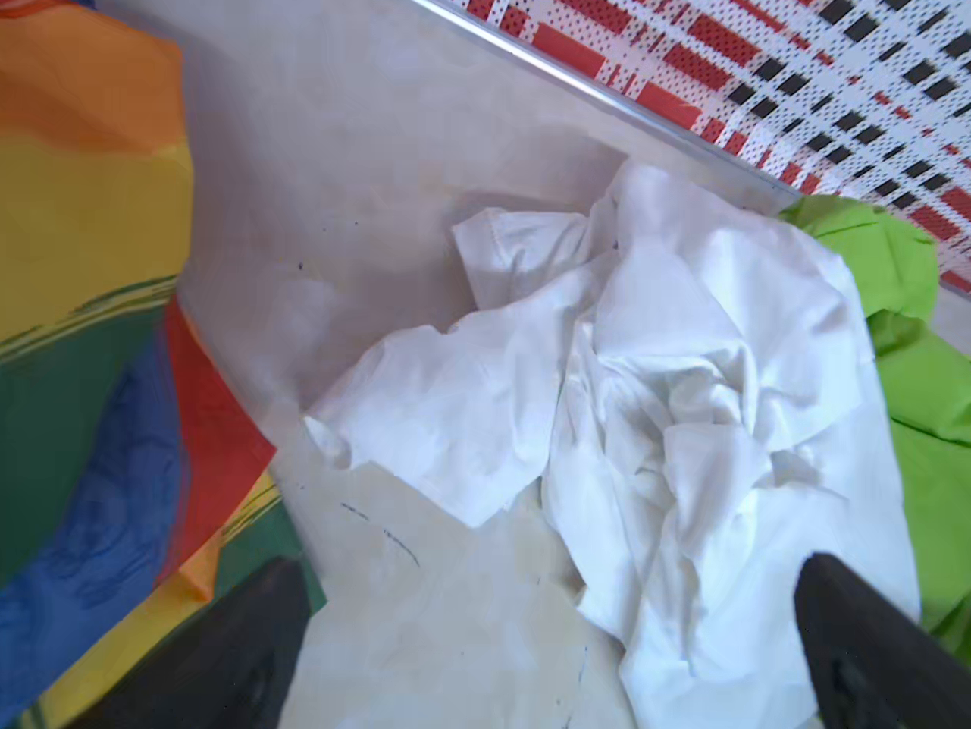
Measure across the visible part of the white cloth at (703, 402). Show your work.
True size: about 21.8 cm
Edge pixels: (568, 550), (837, 257)
Size in the image = sqrt((837 - 568)^2 + (550 - 257)^2) = 398 px
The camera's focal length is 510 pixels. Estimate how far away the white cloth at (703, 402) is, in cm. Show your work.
Distance = focal length * true size / size in the image = 510 * 21.8 / 398 = 27.9 cm
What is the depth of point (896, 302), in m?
0.336
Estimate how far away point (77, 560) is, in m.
0.139
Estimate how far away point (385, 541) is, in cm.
25.0
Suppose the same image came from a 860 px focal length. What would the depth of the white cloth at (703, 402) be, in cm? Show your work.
Distance = focal length * true size / size in the image = 860 * 21.8 / 398 = 47.1 cm
